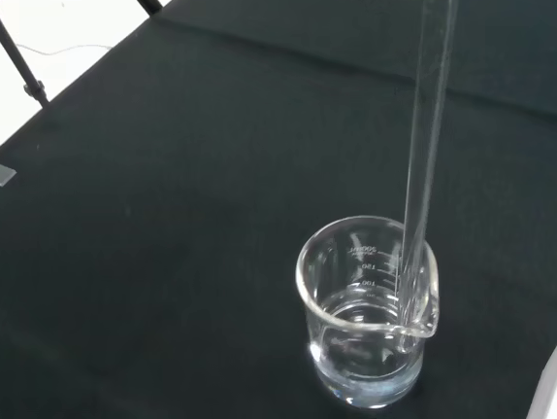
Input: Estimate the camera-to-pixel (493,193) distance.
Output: roughly 43.6 cm
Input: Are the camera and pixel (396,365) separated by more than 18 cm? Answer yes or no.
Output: yes
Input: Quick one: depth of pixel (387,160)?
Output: roughly 47.0 cm
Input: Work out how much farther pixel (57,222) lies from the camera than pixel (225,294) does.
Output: roughly 6.1 cm
